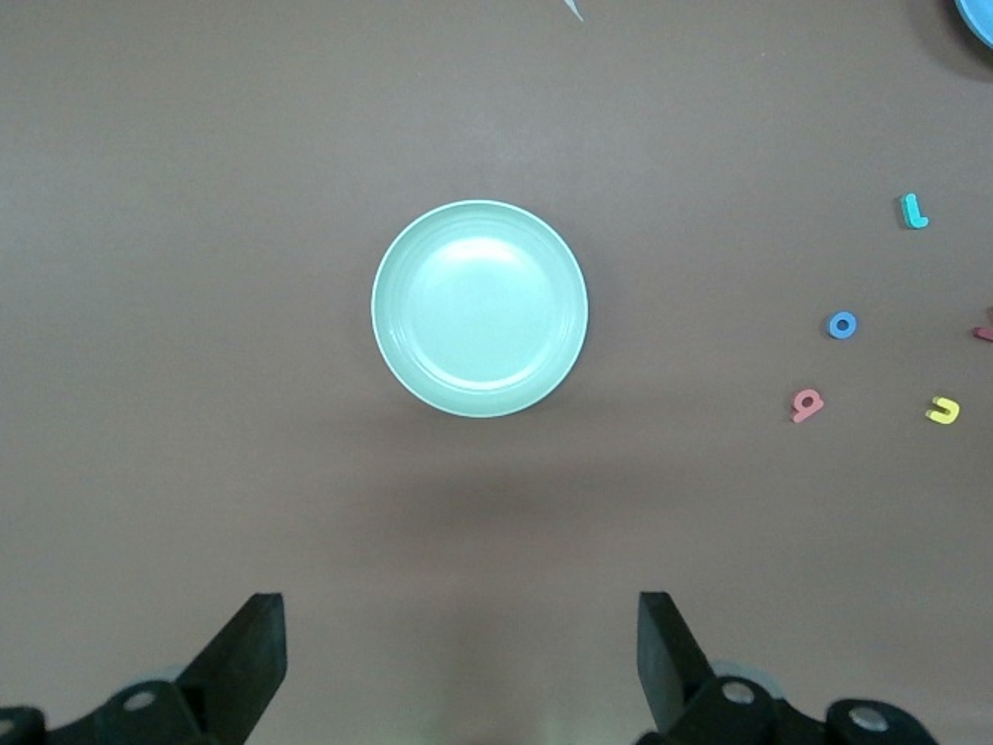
Would the blue plate @ (477, 291) go between two walls 500 mm apart? Return JSON. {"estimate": true}
